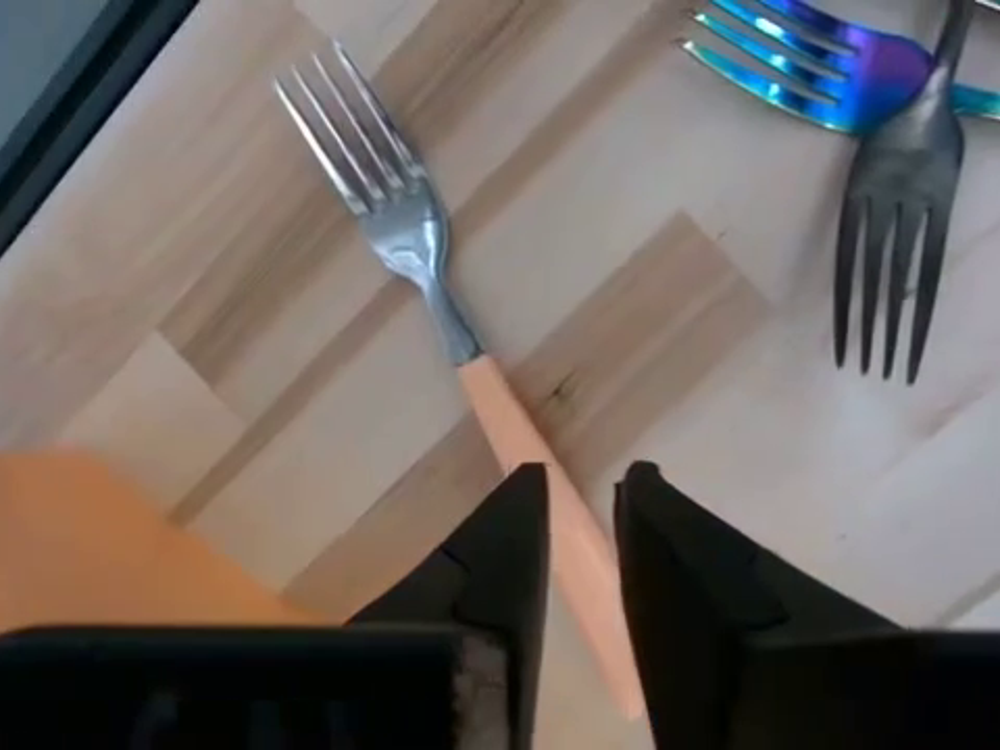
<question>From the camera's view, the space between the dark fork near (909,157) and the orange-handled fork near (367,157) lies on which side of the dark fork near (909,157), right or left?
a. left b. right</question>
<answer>a. left</answer>
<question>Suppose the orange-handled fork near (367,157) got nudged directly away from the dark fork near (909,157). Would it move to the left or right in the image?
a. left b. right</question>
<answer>a. left</answer>
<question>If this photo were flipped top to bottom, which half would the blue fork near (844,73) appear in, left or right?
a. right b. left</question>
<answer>a. right</answer>
